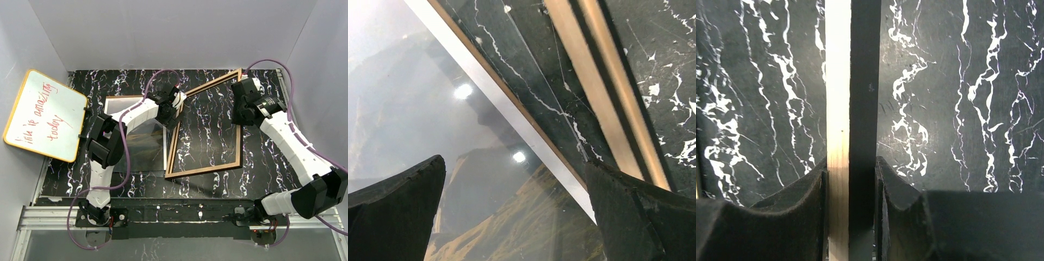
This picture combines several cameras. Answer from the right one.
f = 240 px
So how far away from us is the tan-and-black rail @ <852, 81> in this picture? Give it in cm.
About 10.7 centimeters.
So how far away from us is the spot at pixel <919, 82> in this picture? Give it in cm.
About 33.3 centimeters.
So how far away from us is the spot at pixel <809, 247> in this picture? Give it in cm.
About 7.2 centimeters.
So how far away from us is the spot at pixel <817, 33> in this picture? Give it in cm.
About 31.1 centimeters.
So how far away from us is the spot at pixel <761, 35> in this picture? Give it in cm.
About 30.8 centimeters.
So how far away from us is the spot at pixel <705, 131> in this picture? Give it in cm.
About 33.1 centimeters.
